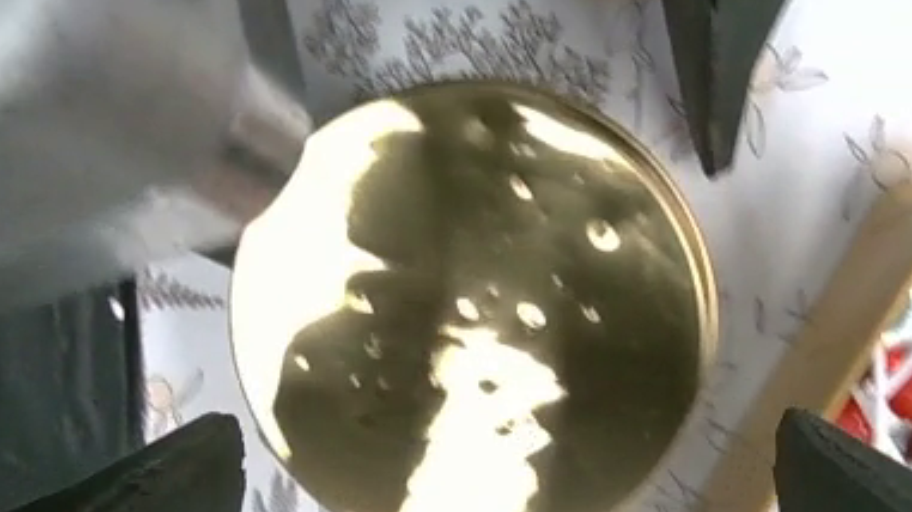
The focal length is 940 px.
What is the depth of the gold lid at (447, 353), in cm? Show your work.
Physical span ≈ 8.0 cm
Edge pixels: (335, 511), (611, 123)
Span in pixels = √((611 - 335)² + (511 - 123)²) = 476 px
Distance = focal length · physical span / span in pixels = 940 · 8.0 / 476 = 15.8 cm
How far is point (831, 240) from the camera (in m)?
0.21
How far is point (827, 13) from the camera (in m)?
0.20
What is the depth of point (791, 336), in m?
0.21
